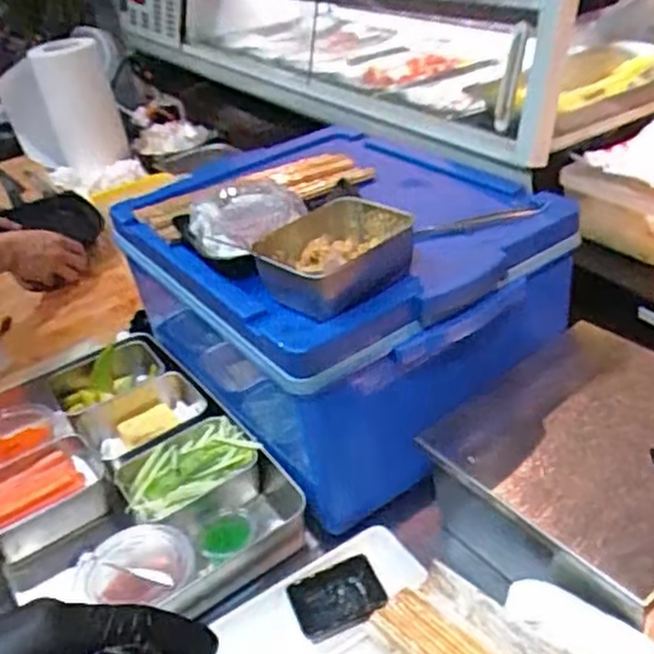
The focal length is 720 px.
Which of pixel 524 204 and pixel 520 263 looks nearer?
pixel 520 263

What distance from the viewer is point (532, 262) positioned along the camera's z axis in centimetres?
72.6

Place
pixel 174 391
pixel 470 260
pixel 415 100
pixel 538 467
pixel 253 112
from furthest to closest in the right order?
pixel 253 112
pixel 415 100
pixel 174 391
pixel 470 260
pixel 538 467

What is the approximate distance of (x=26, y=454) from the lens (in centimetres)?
85.6

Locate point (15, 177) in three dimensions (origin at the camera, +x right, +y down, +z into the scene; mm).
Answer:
(-696, -334, 1636)

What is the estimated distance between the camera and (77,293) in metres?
1.17

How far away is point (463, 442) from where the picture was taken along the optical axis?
711 millimetres

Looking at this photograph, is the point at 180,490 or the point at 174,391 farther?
the point at 174,391

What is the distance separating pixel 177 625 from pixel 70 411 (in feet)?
1.86

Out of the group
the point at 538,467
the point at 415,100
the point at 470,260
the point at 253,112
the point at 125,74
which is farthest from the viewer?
the point at 125,74

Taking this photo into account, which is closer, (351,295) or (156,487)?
(351,295)

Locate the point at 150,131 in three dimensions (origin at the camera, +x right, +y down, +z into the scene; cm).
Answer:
(-39.3, -43.5, 161.8)

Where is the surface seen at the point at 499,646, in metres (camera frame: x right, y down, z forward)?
(0.138, 0.255, 0.579)

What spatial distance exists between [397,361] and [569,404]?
16.6cm

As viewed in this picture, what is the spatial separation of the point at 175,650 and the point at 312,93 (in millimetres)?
1074

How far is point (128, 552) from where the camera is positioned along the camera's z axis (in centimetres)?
70.0

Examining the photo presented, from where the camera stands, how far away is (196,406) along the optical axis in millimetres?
889

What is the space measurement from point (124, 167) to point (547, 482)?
48.75 inches

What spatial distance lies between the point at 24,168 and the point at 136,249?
0.98 metres

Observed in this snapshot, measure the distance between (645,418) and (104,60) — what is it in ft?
4.83

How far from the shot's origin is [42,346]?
1091 millimetres

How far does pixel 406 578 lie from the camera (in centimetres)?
69.7

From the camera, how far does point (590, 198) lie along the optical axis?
841mm
